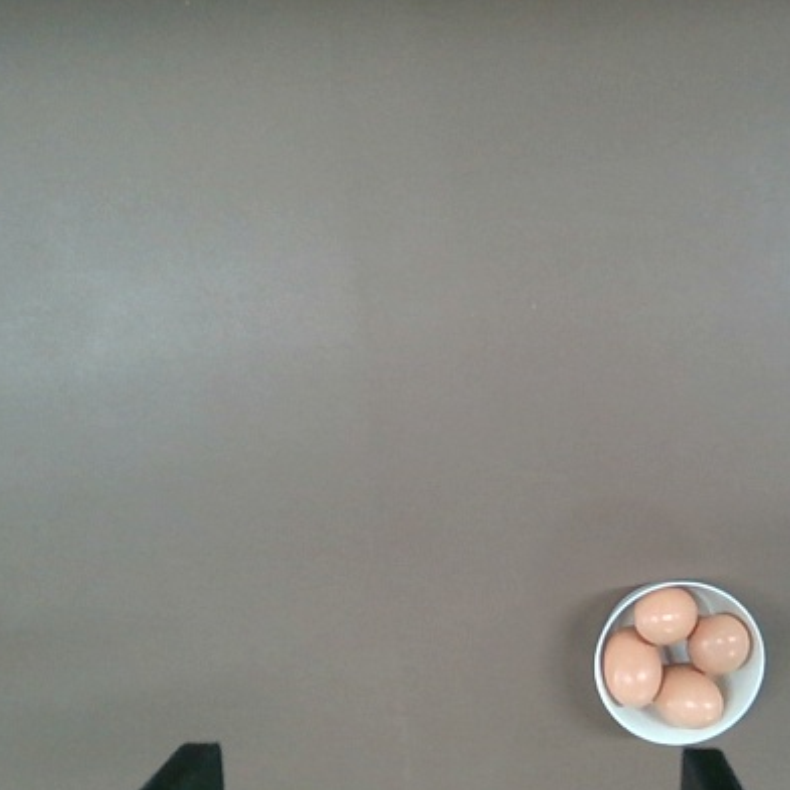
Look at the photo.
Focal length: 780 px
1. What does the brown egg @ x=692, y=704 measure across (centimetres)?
4.2 centimetres
